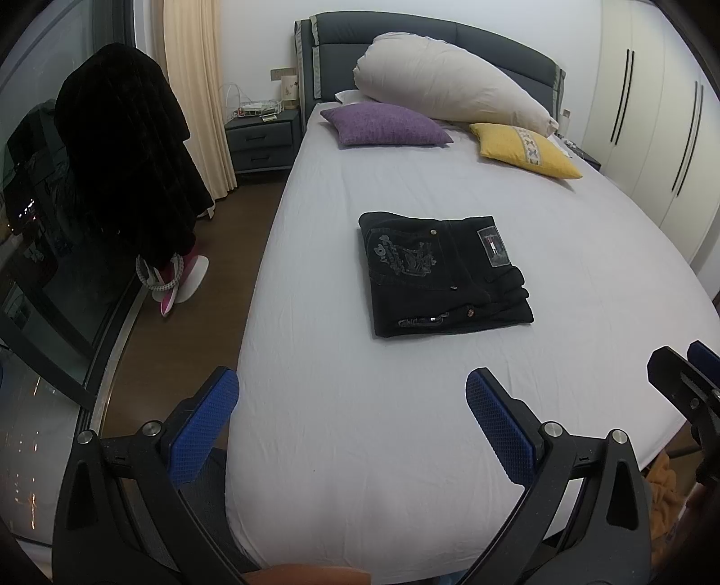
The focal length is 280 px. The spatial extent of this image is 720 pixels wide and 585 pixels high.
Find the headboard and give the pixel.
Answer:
(443, 30)

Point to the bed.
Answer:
[450,405]

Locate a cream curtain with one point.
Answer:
[198,90]

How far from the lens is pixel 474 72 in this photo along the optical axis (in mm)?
964
